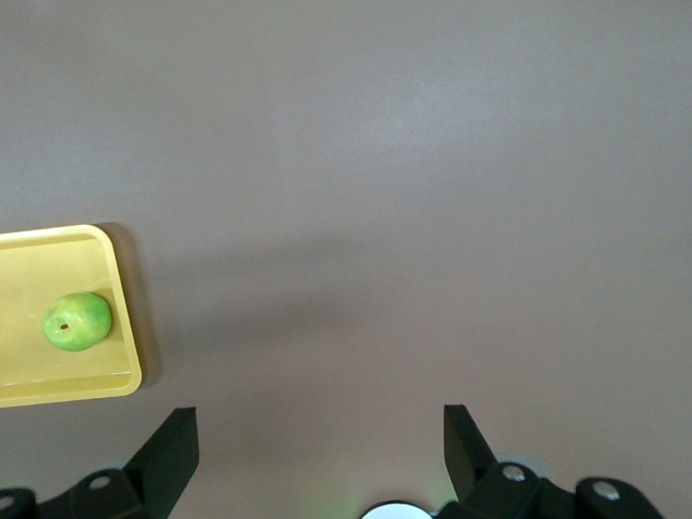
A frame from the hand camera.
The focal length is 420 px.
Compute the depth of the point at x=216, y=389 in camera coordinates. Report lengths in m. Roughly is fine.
0.66 m.
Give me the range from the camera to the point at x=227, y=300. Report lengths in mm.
625 mm.
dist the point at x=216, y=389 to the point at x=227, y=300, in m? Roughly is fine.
0.15 m.
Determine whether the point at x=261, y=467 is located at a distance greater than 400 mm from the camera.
Yes.
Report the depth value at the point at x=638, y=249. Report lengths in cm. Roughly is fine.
59 cm.
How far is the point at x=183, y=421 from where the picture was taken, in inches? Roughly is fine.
5 in.
